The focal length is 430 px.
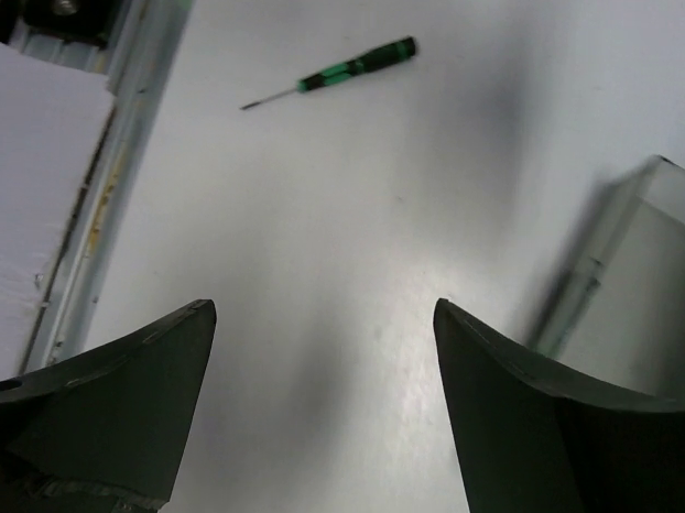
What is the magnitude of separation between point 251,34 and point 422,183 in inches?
7.39

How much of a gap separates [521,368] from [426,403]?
236 mm

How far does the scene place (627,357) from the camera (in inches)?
12.33

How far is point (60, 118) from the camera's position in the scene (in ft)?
1.10

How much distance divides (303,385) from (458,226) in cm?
16.6

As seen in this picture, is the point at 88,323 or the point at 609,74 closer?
the point at 88,323

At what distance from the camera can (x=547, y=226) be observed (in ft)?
1.08

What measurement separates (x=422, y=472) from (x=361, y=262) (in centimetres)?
15.6

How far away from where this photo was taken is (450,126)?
0.34 meters

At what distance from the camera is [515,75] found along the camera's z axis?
1.157 feet

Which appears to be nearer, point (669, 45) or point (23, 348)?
point (23, 348)

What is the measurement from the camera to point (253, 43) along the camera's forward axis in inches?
14.00

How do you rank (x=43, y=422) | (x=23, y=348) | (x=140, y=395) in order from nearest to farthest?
(x=43, y=422)
(x=140, y=395)
(x=23, y=348)

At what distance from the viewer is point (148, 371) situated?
98 mm

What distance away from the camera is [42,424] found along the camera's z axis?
6.4cm

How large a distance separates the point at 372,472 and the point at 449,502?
0.06 meters

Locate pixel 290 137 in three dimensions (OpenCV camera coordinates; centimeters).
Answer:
(-4.1, -9.4, 34.2)

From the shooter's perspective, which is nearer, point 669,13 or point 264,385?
point 264,385

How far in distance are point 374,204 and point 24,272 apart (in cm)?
26.5

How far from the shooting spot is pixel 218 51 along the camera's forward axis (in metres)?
0.35

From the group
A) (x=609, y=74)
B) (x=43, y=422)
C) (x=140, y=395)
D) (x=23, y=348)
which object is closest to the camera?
(x=43, y=422)

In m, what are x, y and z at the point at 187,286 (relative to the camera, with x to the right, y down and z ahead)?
(-0.116, 0.023, 0.321)

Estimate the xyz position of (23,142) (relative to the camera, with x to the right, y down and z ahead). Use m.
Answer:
(-0.247, -0.088, 0.332)
